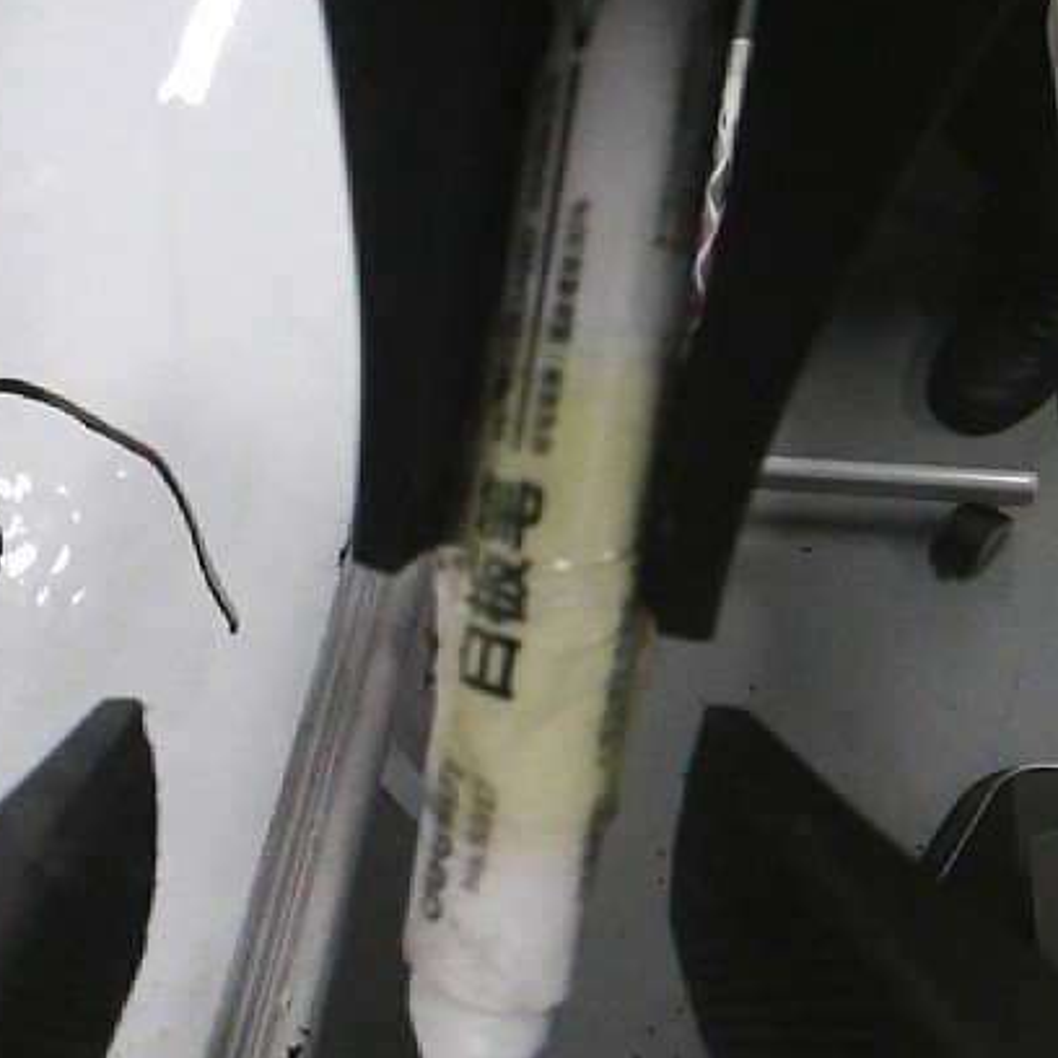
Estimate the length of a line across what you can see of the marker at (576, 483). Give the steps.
Physical size ≈ 1.4 cm
Opposite edges: (475, 472), (645, 492)
Size in the image = sqrt((645 - 475)^2 + (492 - 472)^2) = 171 px
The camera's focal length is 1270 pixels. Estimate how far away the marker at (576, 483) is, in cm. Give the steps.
Depth = focal length * physical size / size in the image = 1270 * 1.4 / 171 = 10.4 cm
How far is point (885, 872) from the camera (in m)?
0.085
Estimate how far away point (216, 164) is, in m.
0.307
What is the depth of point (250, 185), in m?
0.311
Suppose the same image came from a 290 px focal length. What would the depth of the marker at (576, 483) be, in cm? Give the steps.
Depth = focal length * physical size / size in the image = 290 * 1.4 / 171 = 2.4 cm
